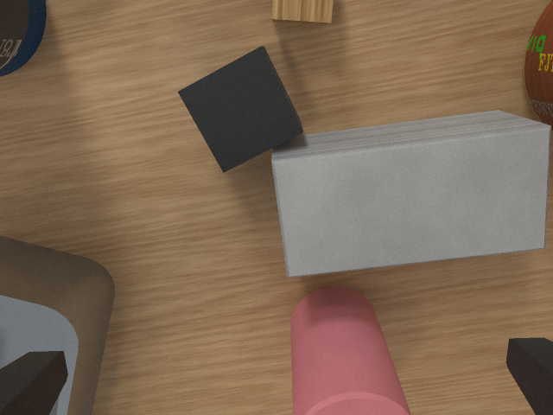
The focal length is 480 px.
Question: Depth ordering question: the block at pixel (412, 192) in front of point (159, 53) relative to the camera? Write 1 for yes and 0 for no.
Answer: 1

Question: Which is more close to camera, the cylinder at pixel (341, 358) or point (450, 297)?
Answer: The nearer one is the cylinder at pixel (341, 358).

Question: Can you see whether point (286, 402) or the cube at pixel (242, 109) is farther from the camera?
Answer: It's point (286, 402).

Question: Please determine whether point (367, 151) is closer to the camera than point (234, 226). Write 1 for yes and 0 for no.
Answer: 1

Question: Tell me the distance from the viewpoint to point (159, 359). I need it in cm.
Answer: Roughly 25.9 cm.

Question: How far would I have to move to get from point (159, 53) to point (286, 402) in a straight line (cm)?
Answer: Straight line: 19.2 cm.

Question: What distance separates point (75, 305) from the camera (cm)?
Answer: It's roughly 20.7 cm from the lens.

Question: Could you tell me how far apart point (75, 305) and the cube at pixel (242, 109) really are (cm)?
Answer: Roughly 11.1 cm.

